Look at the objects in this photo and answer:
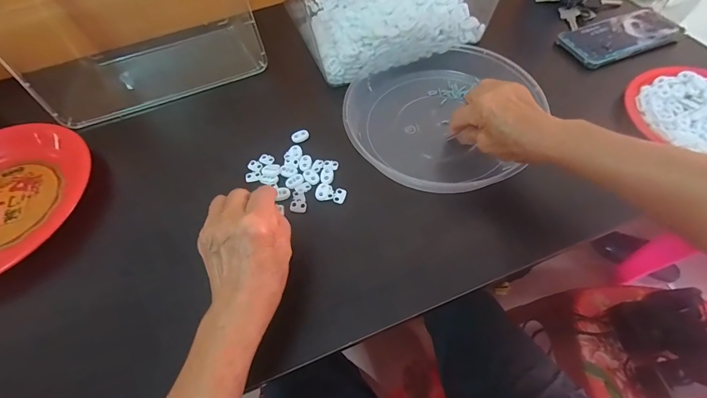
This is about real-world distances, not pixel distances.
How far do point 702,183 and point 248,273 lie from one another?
0.34m

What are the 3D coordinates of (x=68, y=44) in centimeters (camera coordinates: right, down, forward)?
(-45.8, -24.8, 53.7)

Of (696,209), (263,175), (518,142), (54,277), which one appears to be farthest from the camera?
(54,277)

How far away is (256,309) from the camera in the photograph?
0.25 meters

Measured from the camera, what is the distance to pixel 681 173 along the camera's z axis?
9.87 inches

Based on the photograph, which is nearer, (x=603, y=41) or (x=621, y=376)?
(x=603, y=41)

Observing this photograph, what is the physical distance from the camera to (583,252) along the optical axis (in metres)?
1.02

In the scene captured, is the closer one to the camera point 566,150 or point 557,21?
point 566,150

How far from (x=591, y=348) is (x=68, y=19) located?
100.3cm

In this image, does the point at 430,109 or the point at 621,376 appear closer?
the point at 430,109

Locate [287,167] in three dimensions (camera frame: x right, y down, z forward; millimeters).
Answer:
(-80, -39, 408)

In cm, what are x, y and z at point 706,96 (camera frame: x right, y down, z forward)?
(44.0, -12.7, 41.6)

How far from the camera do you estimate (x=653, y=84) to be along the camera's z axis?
42.7 cm

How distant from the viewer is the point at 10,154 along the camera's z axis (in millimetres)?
420

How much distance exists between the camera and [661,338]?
1.725ft

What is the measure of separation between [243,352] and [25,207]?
0.38m

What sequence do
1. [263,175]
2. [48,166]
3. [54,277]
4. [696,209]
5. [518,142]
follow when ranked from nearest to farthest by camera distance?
[696,209] < [518,142] < [263,175] < [48,166] < [54,277]

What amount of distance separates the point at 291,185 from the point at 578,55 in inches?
17.52

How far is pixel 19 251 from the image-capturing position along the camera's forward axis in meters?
0.37

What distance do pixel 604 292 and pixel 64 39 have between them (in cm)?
102.4

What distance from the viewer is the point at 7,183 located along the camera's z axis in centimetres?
43.0

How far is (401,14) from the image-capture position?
0.46m

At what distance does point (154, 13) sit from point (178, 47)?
0.08m
